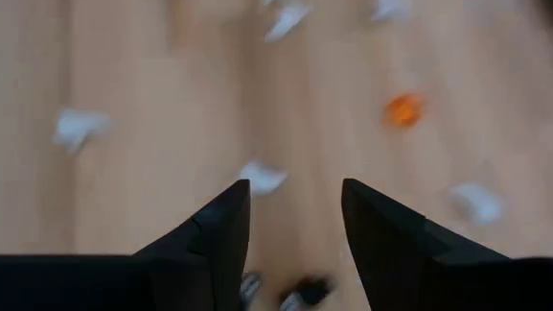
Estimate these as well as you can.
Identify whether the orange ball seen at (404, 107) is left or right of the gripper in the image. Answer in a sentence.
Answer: For alignment with the orange ball seen at (404, 107), the direction of travel is right.
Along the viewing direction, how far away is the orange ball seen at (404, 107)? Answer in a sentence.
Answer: The camera is separated from the orange ball seen at (404, 107) by 0.221 m.
